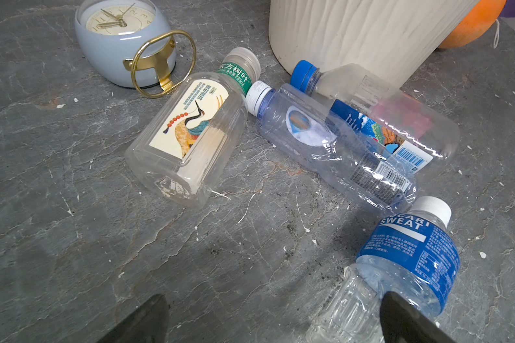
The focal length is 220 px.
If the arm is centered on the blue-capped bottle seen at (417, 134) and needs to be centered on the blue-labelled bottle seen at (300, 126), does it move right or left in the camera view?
left
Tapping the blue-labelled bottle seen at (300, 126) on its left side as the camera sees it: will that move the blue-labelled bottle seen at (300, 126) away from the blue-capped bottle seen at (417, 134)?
no
